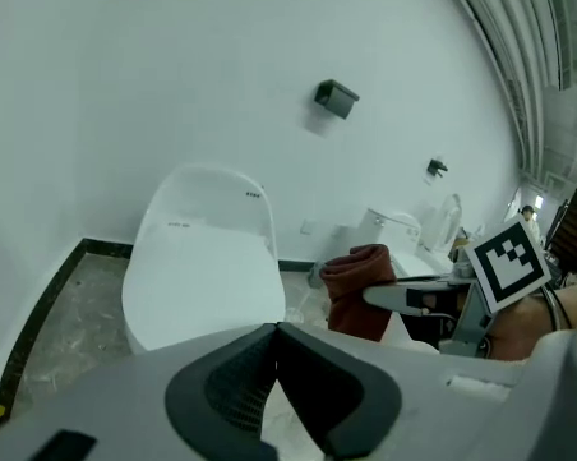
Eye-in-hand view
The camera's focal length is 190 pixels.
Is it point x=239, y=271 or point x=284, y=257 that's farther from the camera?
Point x=284, y=257 is more distant.
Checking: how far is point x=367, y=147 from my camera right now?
Roughly 104 cm.
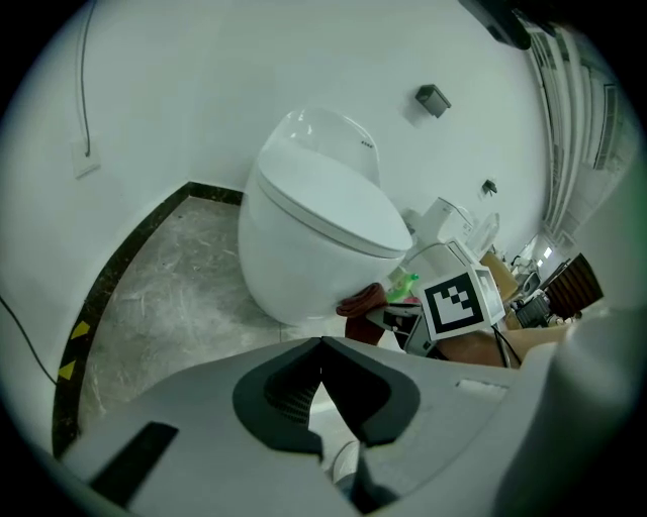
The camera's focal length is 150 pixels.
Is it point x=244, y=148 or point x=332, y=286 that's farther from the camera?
Point x=244, y=148 is more distant.
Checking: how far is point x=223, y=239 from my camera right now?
Roughly 62 cm.
